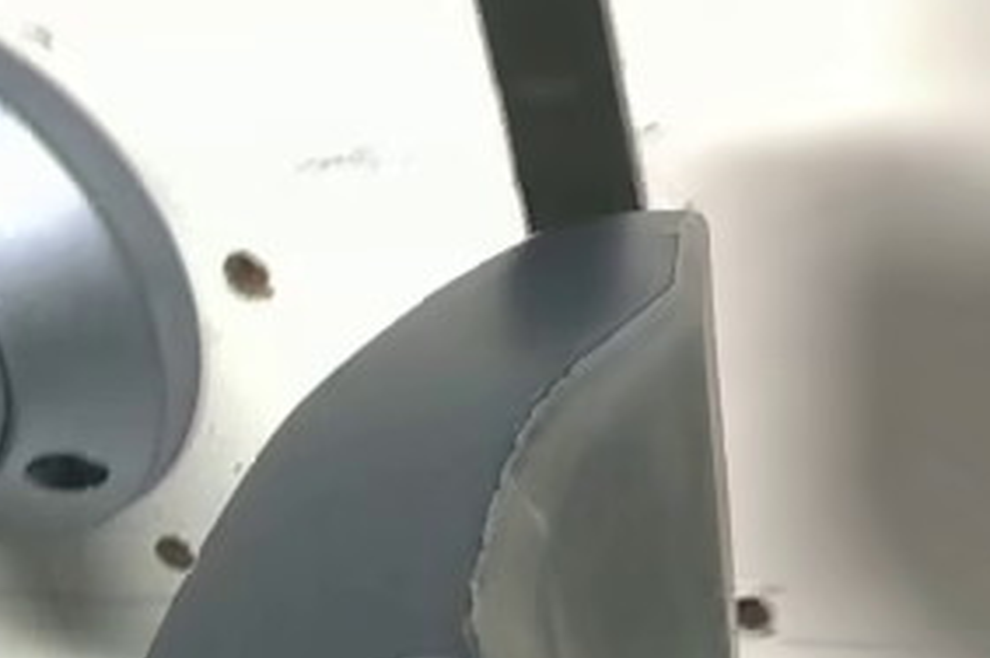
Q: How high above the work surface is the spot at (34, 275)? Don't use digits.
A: Two centimetres
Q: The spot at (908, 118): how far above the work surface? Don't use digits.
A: Zero centimetres
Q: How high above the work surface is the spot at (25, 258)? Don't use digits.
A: Two centimetres
